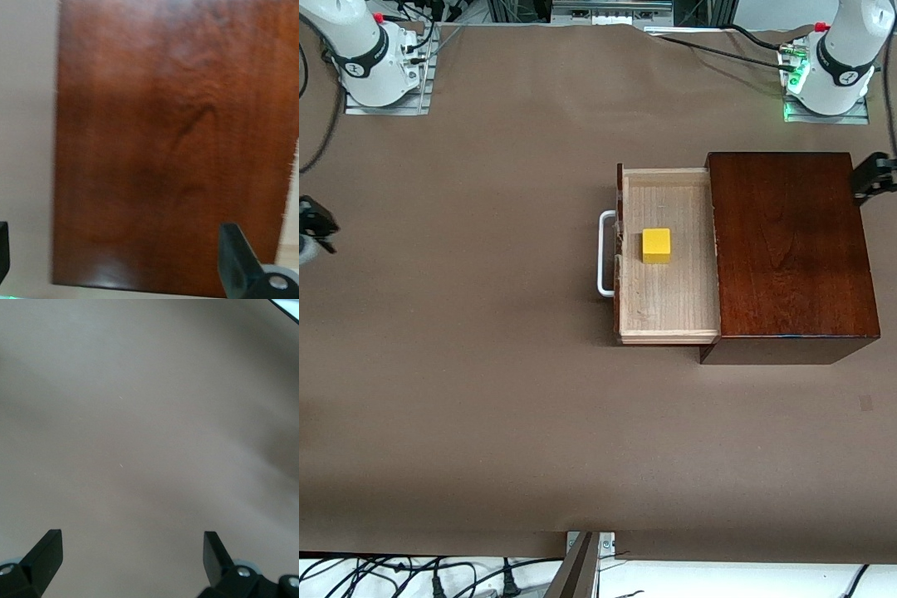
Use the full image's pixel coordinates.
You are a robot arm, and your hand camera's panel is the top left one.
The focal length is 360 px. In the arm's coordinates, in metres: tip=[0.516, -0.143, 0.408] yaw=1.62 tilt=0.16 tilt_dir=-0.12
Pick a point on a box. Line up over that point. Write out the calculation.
Box: pixel (180, 133)
Spot straight below the gripper: (132, 110)
Gap right in the picture ~ 0.049 m
Gap up in the picture ~ -0.025 m
Picture right, in the arm's axes = (cos(yaw), sin(yaw)) = (cos(1.62), sin(1.62)) = (-0.049, 0.999)
Picture up, in the arm's axes = (-sin(yaw), cos(yaw)) = (-0.999, -0.049)
Move = gap right * picture right + gap up * picture up = 0.049 * (-0.049, 0.999) + (-0.025) * (-0.999, -0.049) = (0.023, 0.050) m
Target = tip + move = (0.516, -0.143) + (0.023, 0.050) = (0.539, -0.093) m
Distance to move = sqrt(0.023**2 + 0.050**2) = 0.055 m
Already lined up (within 0.02 m)? 0.055 >= 0.02, so no
